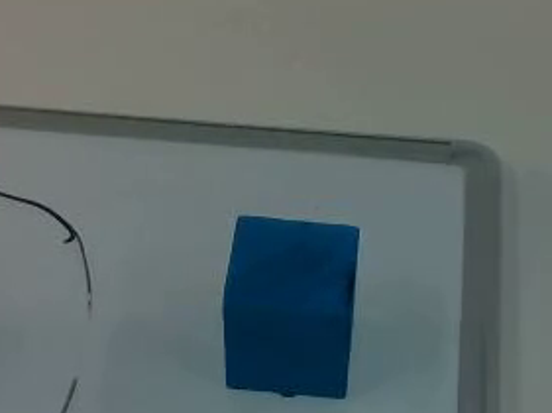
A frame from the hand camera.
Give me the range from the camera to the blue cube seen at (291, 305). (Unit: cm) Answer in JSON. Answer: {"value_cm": 44}
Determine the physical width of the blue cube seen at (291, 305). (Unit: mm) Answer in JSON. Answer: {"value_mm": 49}
